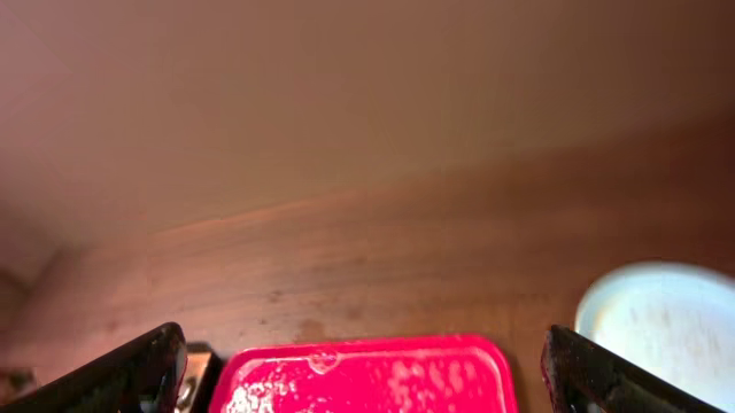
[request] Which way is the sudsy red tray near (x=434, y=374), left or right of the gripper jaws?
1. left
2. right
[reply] 2. right
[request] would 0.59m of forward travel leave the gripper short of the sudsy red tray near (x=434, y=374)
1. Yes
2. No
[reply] 2. No
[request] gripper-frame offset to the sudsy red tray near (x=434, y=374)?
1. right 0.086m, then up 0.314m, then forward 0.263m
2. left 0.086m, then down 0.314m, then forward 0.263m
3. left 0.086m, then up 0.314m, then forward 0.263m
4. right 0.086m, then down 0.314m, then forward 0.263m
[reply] 4. right 0.086m, then down 0.314m, then forward 0.263m
